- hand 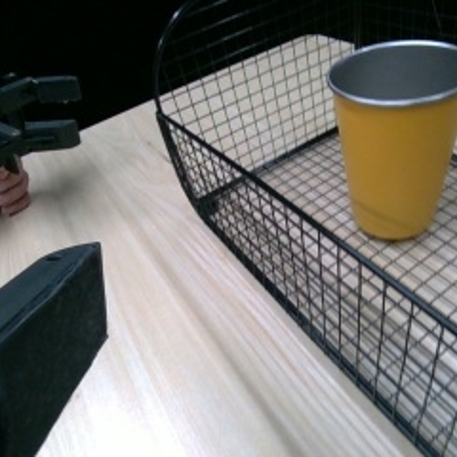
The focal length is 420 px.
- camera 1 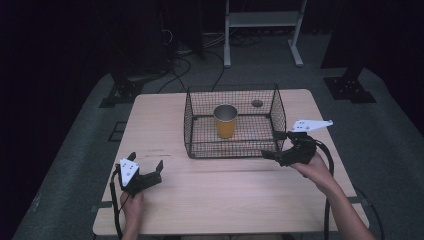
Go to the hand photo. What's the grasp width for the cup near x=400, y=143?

7.4 centimetres

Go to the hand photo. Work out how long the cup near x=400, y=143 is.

12.7 centimetres

